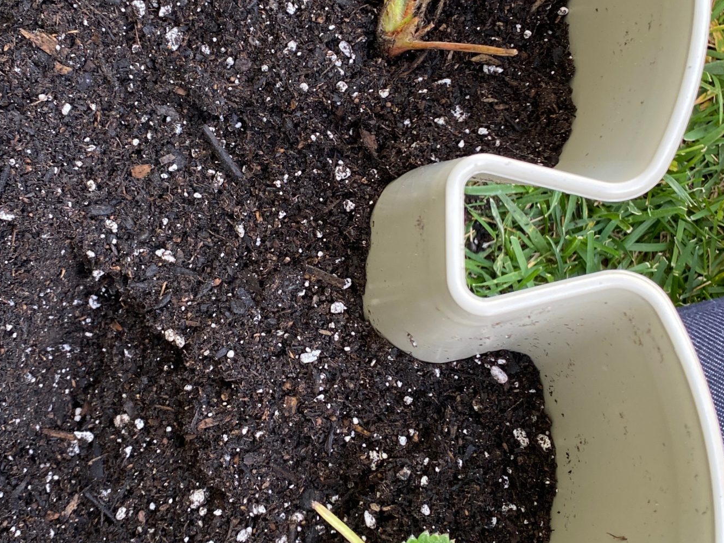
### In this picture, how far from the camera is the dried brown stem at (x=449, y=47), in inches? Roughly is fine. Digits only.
16

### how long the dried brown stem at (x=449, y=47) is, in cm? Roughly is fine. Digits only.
5

